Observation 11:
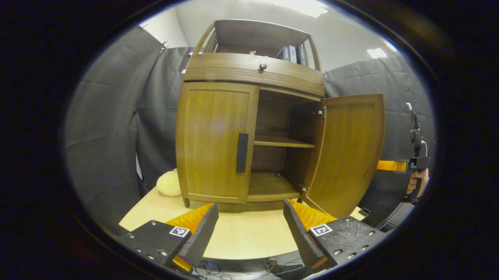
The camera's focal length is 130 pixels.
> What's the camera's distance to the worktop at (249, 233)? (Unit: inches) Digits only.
17.0
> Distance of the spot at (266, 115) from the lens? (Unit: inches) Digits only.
33.6
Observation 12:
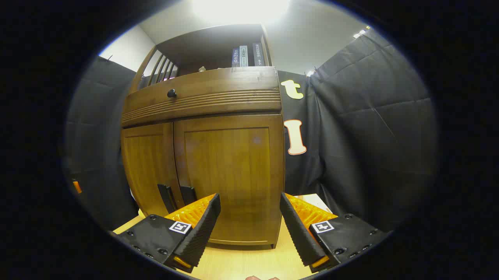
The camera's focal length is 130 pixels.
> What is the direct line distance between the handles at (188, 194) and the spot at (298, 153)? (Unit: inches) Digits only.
27.9
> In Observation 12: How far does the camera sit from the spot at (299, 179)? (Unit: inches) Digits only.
30.1
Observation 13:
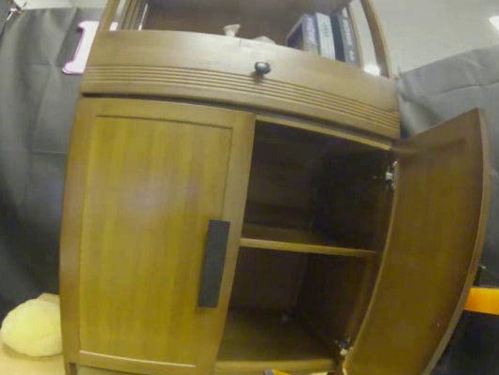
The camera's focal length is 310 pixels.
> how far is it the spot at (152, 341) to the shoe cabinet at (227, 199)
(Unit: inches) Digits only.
12.4
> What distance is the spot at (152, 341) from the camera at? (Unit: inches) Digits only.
17.4
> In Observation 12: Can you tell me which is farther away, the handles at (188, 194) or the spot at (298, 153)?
spot at (298, 153)
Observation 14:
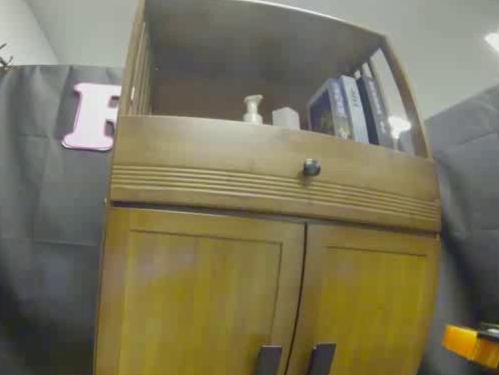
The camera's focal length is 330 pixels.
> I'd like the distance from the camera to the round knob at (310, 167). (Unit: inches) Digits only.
19.5
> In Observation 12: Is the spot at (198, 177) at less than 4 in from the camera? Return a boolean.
False
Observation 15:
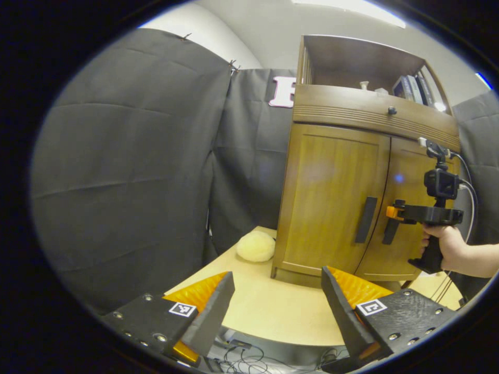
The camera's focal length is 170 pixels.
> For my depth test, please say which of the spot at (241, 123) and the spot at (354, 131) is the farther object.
spot at (241, 123)
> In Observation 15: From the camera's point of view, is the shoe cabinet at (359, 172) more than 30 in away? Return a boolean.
False
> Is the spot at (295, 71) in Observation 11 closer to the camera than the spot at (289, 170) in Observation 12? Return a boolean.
True
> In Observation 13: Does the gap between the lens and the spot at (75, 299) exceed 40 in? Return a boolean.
False
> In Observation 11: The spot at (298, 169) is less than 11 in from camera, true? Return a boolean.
False
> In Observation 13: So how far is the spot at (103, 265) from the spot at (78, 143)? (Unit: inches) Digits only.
9.0
